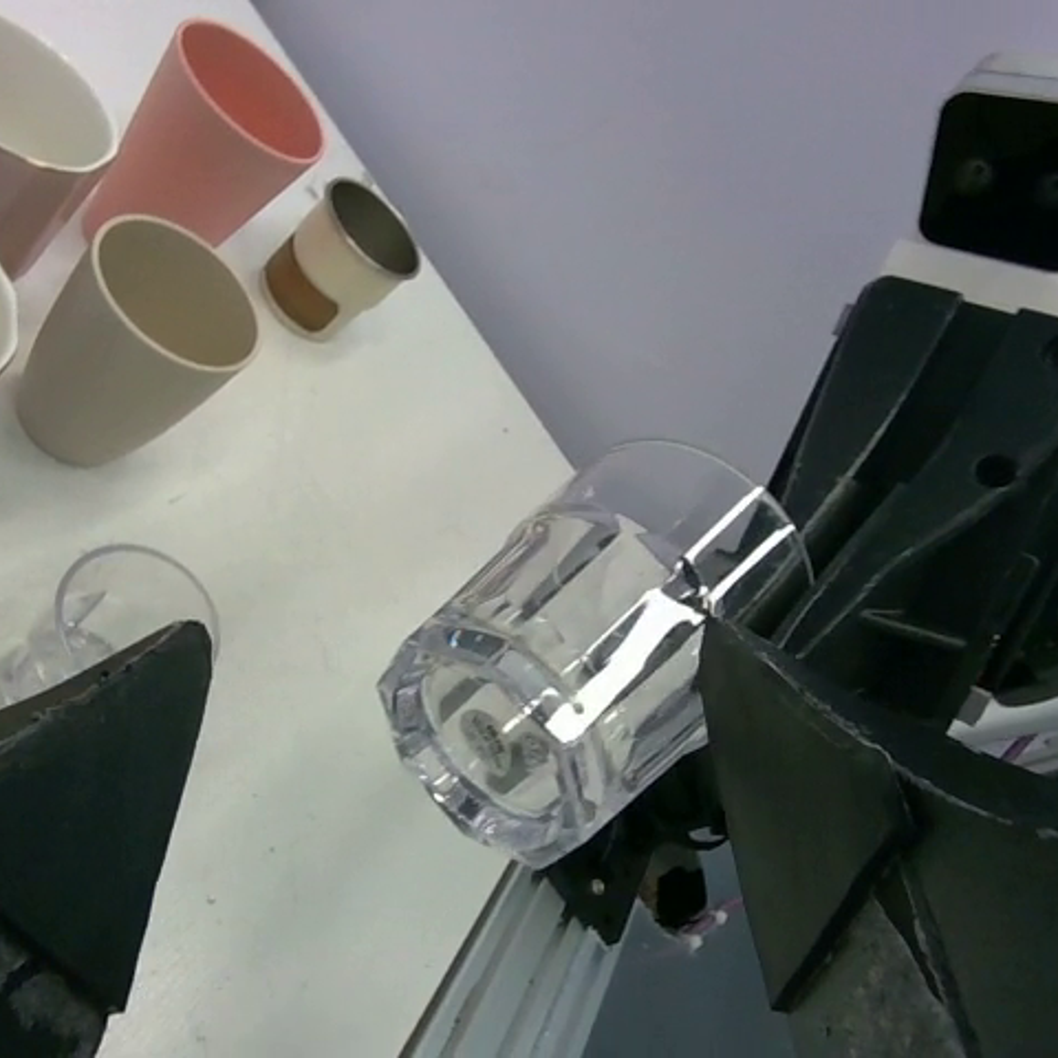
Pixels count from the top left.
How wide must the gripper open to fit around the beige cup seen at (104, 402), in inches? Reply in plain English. The beige cup seen at (104, 402) measures 3 inches across.
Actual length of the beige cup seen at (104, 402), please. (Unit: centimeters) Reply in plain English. The length of the beige cup seen at (104, 402) is about 12 centimeters.
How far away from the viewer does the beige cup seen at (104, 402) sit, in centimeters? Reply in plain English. The distance from the camera to the beige cup seen at (104, 402) is 36 centimeters.
